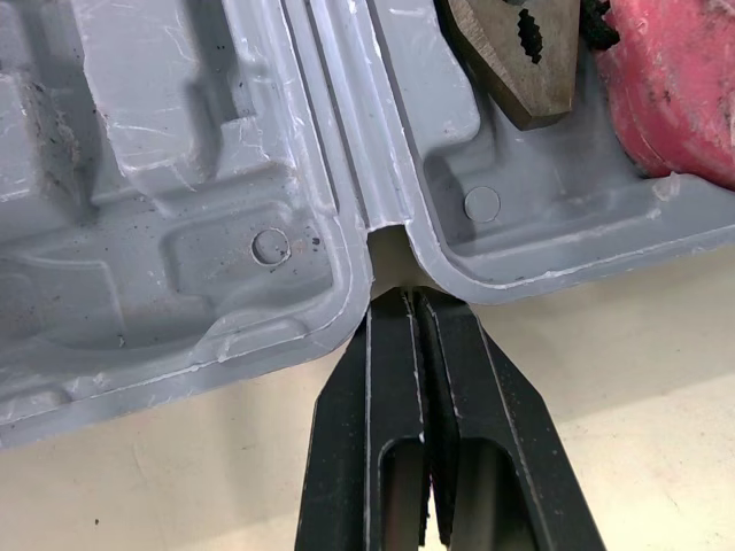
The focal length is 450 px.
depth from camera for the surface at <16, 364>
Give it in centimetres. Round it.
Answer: ~8 centimeters
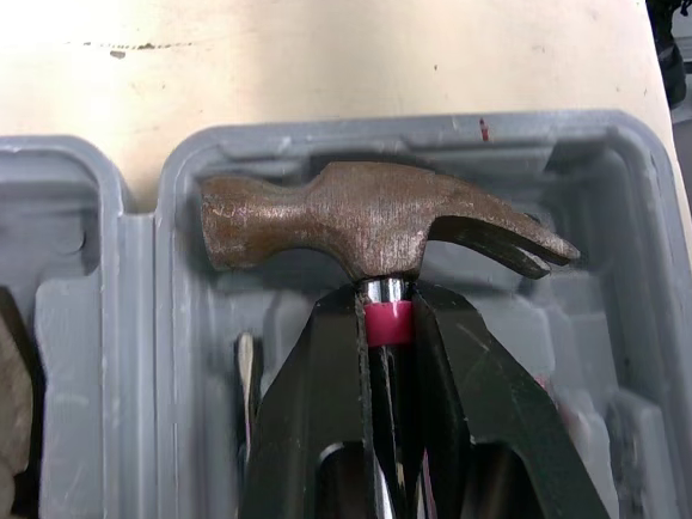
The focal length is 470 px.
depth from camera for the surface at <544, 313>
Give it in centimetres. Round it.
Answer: ~12 centimeters
